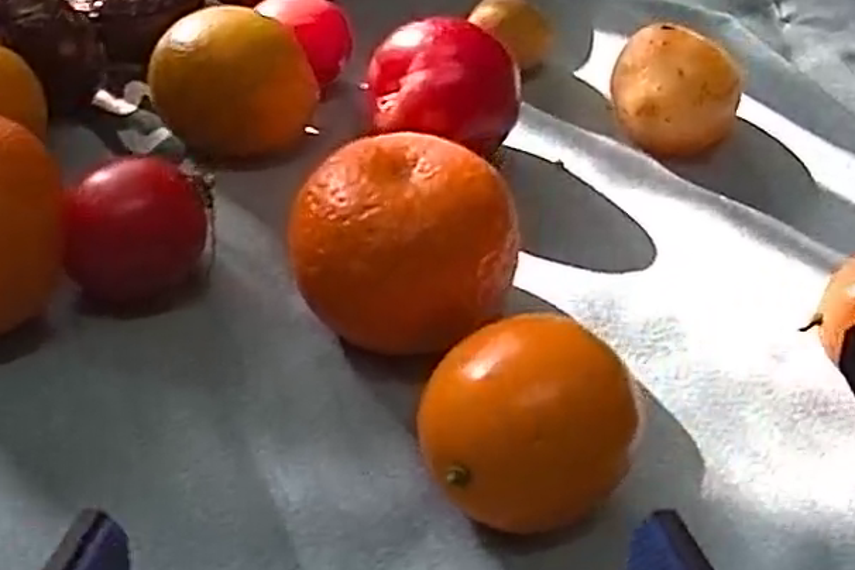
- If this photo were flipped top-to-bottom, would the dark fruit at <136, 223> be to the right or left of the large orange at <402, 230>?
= left
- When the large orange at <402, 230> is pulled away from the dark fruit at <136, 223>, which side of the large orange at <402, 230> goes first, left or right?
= right
